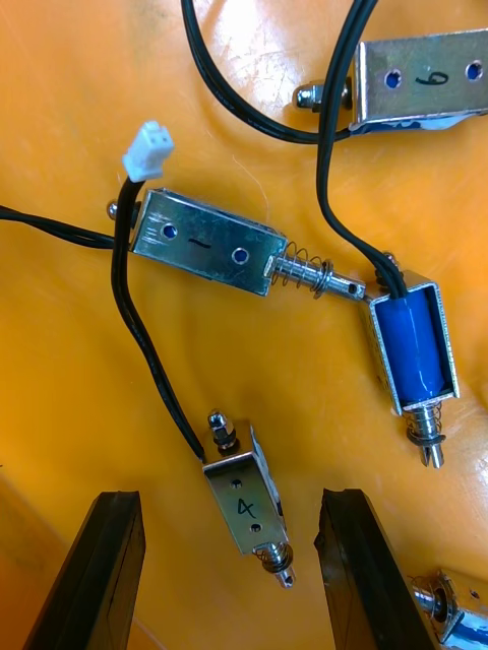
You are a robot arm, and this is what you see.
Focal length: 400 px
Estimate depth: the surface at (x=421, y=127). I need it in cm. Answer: 8.0 cm.
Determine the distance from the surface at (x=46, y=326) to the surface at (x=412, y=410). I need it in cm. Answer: 9.5 cm.
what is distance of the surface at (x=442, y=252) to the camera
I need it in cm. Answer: 9.8 cm.
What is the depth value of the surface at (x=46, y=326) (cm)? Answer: 10.1 cm.
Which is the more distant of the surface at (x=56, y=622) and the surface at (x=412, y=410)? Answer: The surface at (x=412, y=410).
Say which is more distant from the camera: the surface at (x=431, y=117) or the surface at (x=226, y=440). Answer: The surface at (x=226, y=440).
